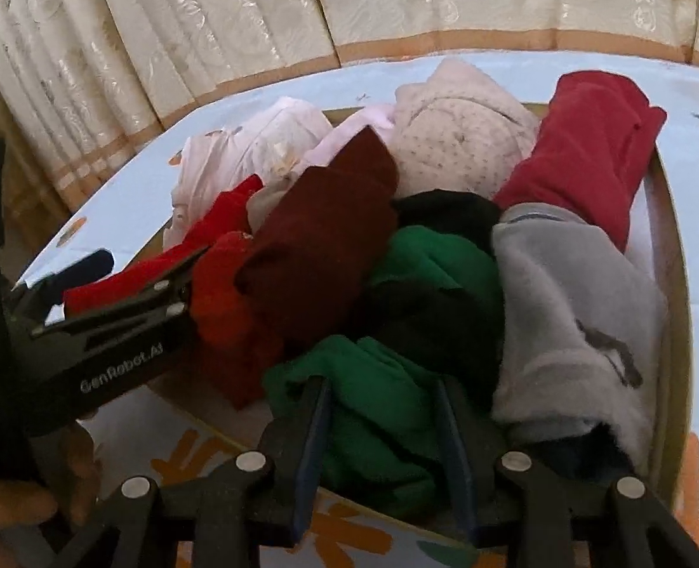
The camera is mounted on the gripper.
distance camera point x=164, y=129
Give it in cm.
74.8 cm

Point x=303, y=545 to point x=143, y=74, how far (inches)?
33.3 in

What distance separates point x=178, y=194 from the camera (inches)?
9.4 in

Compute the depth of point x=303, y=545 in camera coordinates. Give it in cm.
11.7 cm

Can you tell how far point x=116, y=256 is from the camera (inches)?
13.0 in

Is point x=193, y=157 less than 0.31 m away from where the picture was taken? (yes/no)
yes

